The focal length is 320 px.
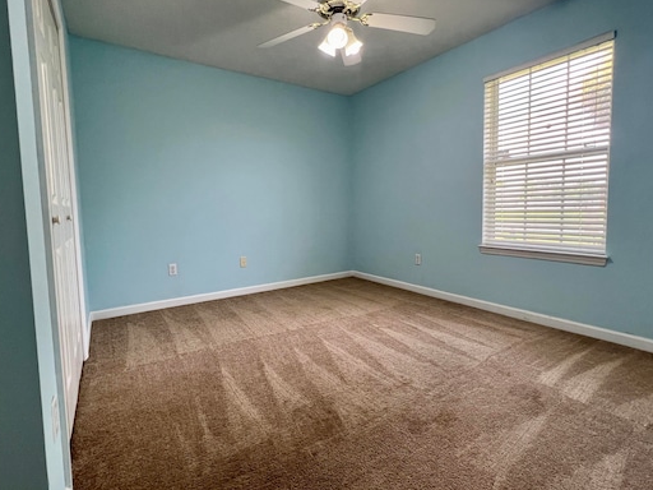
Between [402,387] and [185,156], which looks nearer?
[402,387]

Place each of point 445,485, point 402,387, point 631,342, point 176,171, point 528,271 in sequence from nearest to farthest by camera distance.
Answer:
1. point 445,485
2. point 402,387
3. point 631,342
4. point 528,271
5. point 176,171

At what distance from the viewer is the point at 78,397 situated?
69.8 inches

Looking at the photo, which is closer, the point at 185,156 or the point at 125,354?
the point at 125,354

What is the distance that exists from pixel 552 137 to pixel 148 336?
11.6ft

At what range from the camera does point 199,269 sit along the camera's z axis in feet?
11.3

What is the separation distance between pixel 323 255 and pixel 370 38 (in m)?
2.58

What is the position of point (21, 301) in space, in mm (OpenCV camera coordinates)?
(-739, 134, 785)

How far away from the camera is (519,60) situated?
2.56 meters

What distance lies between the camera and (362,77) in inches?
144

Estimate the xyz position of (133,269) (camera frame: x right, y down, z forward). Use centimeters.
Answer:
(-185, 23, 308)

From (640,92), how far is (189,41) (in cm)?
343

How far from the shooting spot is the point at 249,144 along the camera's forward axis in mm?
3601

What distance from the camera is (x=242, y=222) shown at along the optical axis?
3.66m

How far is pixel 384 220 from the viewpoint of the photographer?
4.04 m

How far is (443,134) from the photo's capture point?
10.6ft

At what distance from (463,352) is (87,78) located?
3755 millimetres

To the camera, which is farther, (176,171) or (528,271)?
(176,171)

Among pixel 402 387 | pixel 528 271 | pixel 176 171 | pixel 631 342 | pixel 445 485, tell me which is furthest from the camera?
pixel 176 171

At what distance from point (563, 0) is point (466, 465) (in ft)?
10.1

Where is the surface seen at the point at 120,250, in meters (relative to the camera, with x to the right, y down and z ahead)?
(-1.93, 0.04, 3.01)

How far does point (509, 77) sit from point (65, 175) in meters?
3.40

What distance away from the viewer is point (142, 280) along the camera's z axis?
3138mm
